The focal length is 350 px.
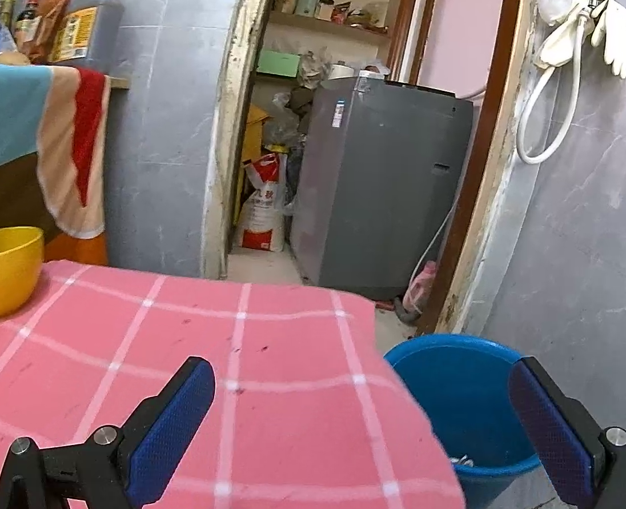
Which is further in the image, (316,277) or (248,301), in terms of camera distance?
(316,277)

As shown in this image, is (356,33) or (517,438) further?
(356,33)

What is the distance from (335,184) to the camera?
1.168 m

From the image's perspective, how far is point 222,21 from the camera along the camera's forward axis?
0.591 metres

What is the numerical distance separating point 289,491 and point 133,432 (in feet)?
0.488

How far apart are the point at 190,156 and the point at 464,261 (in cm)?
78.8

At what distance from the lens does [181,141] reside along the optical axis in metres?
0.681

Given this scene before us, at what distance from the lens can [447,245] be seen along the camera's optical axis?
1040 mm

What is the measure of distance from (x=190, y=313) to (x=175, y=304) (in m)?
0.023

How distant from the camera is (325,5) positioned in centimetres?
165.7

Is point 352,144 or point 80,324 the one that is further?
point 352,144

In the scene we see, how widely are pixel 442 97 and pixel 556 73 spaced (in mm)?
449

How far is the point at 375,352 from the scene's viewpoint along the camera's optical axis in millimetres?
328

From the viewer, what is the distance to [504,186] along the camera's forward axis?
844 mm

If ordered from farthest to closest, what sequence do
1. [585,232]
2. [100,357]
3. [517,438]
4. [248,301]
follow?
1. [585,232]
2. [517,438]
3. [248,301]
4. [100,357]

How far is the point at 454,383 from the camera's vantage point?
519 millimetres

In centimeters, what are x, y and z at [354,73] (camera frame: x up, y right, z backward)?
(105.1, 21.8, -184.2)

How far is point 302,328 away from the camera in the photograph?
1.140 ft

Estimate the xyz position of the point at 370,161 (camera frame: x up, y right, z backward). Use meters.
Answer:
(0.313, 0.189, -1.144)

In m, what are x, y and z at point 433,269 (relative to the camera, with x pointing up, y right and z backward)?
(-0.057, 0.462, -1.292)

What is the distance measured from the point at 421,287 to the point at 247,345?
1071mm

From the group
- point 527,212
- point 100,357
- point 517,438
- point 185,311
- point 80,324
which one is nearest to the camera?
point 100,357

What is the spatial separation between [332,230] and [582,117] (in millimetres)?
879
